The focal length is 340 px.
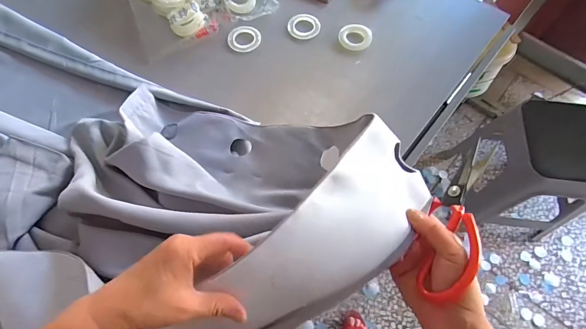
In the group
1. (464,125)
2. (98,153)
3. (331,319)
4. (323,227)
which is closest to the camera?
(323,227)

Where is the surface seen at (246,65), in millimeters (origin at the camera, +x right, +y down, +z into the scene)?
(-99, -211, 729)

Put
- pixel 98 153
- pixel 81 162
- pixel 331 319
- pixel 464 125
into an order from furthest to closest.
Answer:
pixel 464 125, pixel 331 319, pixel 98 153, pixel 81 162

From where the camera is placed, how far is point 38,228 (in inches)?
19.65

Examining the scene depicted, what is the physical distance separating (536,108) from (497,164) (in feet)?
1.728

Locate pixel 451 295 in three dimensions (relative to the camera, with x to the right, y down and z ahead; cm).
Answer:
(14.3, 11.9, 31.0)

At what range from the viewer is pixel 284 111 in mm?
679

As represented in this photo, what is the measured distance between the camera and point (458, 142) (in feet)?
5.176

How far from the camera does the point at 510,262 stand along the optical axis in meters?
1.372

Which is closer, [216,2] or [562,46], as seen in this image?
[216,2]

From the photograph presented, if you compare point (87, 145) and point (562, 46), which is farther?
point (562, 46)

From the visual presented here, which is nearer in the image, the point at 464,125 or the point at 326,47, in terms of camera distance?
the point at 326,47

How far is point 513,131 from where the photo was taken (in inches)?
43.50

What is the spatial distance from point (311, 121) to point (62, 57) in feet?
1.767

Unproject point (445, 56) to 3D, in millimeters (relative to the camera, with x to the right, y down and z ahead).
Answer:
(329, -233, 737)

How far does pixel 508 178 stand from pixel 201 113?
1005 mm

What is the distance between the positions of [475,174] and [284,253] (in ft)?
4.917

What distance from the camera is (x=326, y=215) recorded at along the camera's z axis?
0.309 metres

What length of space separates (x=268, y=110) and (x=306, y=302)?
42.2cm

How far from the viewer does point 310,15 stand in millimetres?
769

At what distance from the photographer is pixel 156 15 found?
73.6cm

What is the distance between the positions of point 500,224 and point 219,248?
147.3cm

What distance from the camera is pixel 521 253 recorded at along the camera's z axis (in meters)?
1.391
